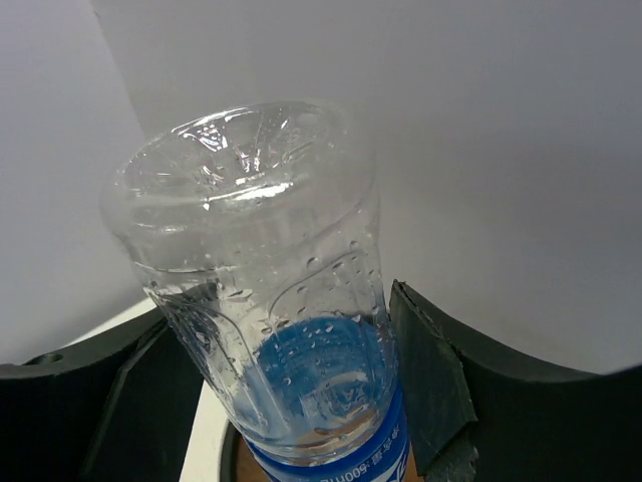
Prompt: Identify whichever of point 431,326 and point 537,283 lies farther from the camera.
Response: point 537,283

Prompt: Which of the two, point 27,371 or point 540,302, is further from the camera?
Response: point 540,302

Prompt: Say how far point 431,326 is from point 560,371. Give it in centimeters. Just the number.
Response: 3.4

Prompt: In the actual world, point 540,302 is how far from point 409,389, in centimeters? Just the number.
Response: 22.9

Prompt: Measured from the camera, is point 560,371 farther than point 409,389? Return a boolean.
Response: false

Prompt: Estimate the camera's range to point 183,357. Give it in centimeters. Just the number.
Response: 11.0

